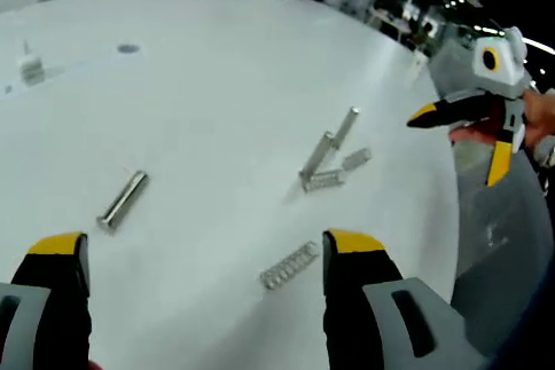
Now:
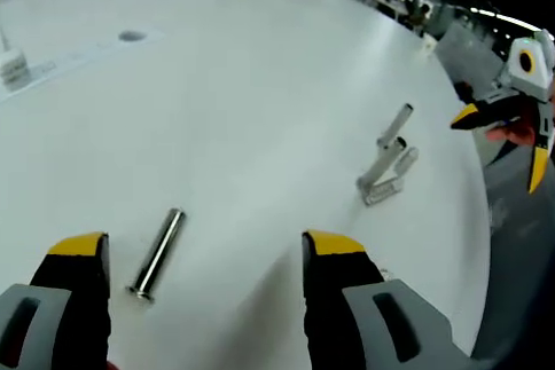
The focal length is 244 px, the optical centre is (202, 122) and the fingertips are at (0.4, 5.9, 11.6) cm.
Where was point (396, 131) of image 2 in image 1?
[347, 130]
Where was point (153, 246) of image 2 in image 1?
[120, 193]
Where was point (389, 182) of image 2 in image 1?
[332, 173]
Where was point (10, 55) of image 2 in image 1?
[30, 57]
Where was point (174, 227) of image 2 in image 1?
[138, 183]
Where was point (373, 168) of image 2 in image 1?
[311, 158]
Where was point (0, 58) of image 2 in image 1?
[21, 60]
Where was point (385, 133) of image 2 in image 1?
[338, 132]
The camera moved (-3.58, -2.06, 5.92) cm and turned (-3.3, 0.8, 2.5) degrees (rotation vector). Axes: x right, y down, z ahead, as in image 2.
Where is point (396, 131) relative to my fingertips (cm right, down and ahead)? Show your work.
In image 1: (347, 130)
Lens distortion: too large to triangulate
Estimated depth ≈ 19.4 cm
Right of the camera ≈ 20.1 cm
Down from the camera ≈ 0.9 cm
Offset = (right, down, depth) - fingertips = (20.1, 0.9, 19.4) - (0.4, 5.9, 11.6) = (19.7, -5.0, 7.8) cm
Between the fingers? no
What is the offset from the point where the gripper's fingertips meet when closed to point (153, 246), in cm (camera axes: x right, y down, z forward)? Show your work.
In image 1: (120, 193)
Lens distortion: too large to triangulate
Estimated depth ≈ 12.2 cm
Right of the camera ≈ -2.8 cm
Down from the camera ≈ 7.0 cm
Offset = (right, down, depth) - fingertips = (-2.8, 7.0, 12.2) - (0.4, 5.9, 11.6) = (-3.2, 1.1, 0.6) cm
Between the fingers? maybe
